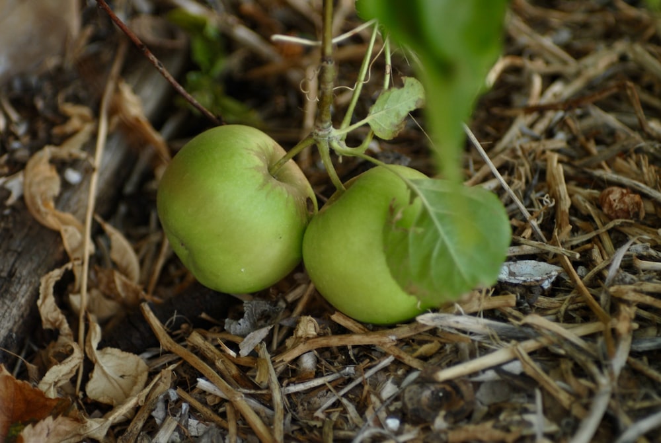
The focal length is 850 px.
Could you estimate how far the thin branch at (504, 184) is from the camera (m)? About 0.361 meters.
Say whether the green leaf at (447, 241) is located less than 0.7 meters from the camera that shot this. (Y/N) Y.
